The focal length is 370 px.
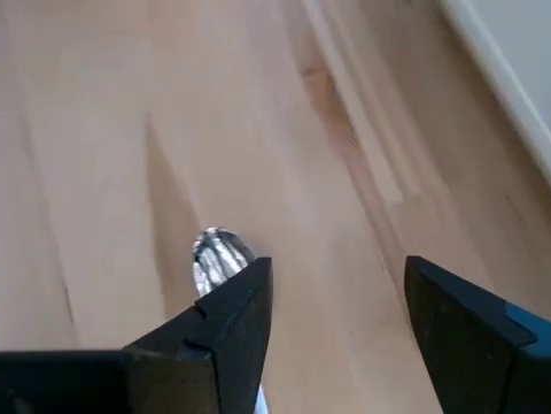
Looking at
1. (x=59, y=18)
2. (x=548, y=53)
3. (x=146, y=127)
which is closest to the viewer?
(x=548, y=53)

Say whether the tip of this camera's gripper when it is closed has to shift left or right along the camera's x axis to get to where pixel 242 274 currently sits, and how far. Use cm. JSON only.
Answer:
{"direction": "left", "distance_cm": 2.8}

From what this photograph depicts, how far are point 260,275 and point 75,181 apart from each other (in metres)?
0.177

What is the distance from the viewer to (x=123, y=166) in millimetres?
219

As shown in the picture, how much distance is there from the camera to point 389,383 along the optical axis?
0.169m

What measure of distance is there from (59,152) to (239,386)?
0.209 meters

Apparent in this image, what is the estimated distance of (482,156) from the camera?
17.4 centimetres

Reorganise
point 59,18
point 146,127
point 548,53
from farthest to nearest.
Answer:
point 59,18 → point 146,127 → point 548,53

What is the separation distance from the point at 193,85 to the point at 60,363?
20.0 cm

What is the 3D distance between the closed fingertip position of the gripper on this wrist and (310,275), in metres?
0.078

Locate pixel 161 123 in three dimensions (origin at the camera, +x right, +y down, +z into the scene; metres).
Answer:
(-0.064, -0.047, 0.217)

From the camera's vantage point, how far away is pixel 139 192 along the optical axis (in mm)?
214

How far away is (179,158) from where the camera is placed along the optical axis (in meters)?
0.211

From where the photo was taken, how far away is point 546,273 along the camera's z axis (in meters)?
0.160

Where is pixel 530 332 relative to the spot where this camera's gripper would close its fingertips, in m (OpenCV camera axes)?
(0.024, 0.002, -0.047)

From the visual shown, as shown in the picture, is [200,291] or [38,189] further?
[38,189]

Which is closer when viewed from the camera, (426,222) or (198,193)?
(426,222)

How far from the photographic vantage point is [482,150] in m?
0.174

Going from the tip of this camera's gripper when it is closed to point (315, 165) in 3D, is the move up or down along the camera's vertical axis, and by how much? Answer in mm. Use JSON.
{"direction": "up", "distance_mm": 41}

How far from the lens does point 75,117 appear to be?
231 mm

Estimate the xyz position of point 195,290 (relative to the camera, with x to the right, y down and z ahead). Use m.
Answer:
(-0.041, 0.043, 0.197)

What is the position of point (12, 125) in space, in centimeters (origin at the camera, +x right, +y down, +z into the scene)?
(-16.0, -4.9, 24.1)

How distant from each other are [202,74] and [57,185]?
0.106 metres

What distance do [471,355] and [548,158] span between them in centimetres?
12.3

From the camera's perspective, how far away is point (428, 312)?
0.283 feet

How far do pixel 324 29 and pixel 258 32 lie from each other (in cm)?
3.7
